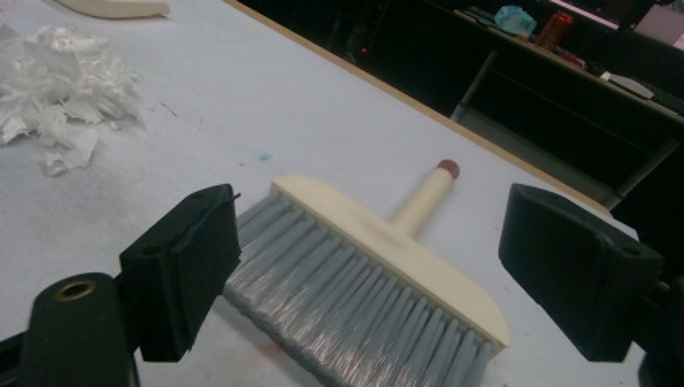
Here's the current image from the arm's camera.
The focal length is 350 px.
the spot at (292, 203) distance from the brush at (363, 234)	5 cm
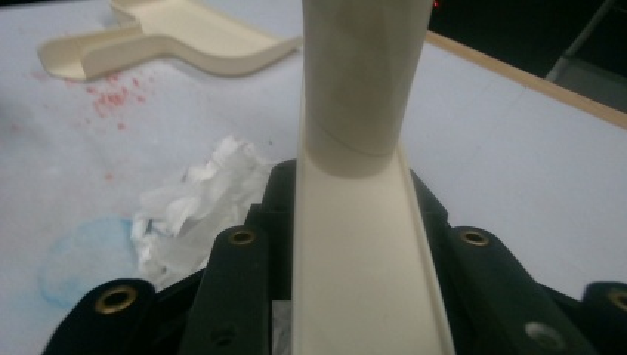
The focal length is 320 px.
the spot at (234, 247) distance from the spot at (586, 188)	27 cm
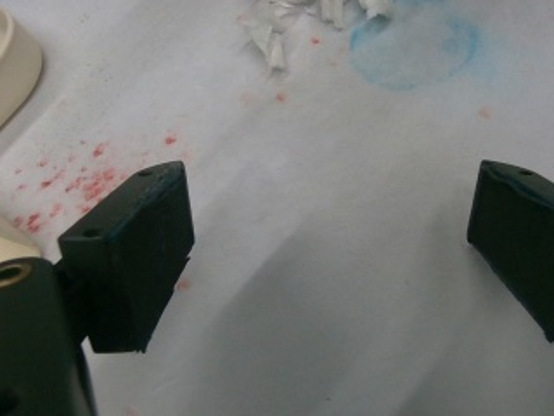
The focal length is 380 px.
the spot at (97, 259) distance from the spot at (78, 113)	13 cm
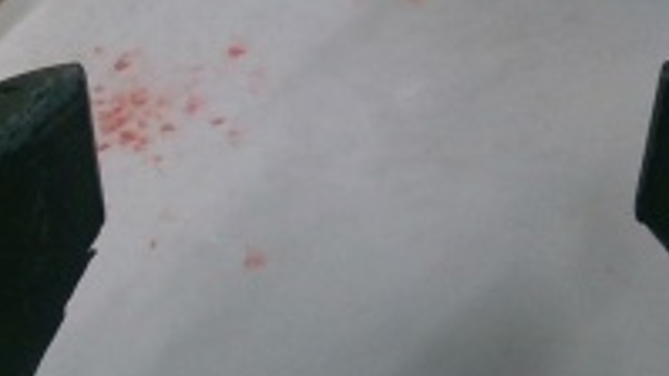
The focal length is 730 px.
the spot at (519, 109) distance from the spot at (146, 229)	9 cm
